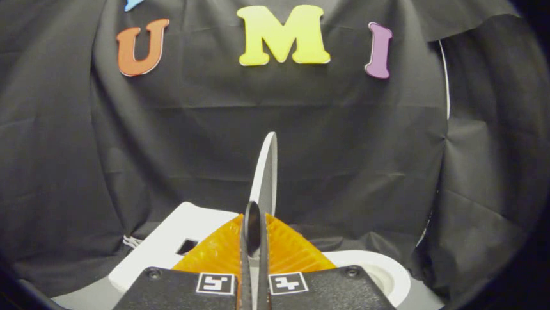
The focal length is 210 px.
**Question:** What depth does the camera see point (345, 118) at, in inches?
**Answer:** approximately 36.5 inches

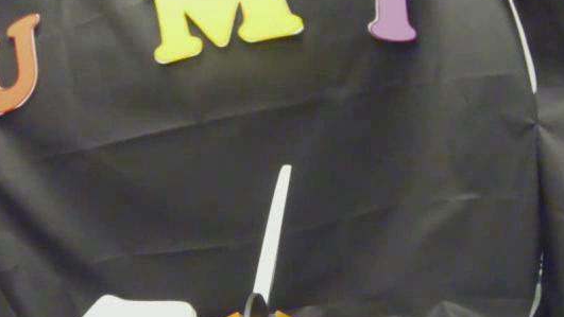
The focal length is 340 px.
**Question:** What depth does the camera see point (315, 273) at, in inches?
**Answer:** approximately 42.0 inches

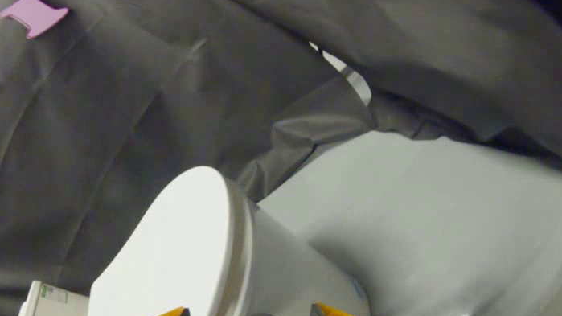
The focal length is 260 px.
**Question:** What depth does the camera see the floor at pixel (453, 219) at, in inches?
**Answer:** approximately 18.3 inches

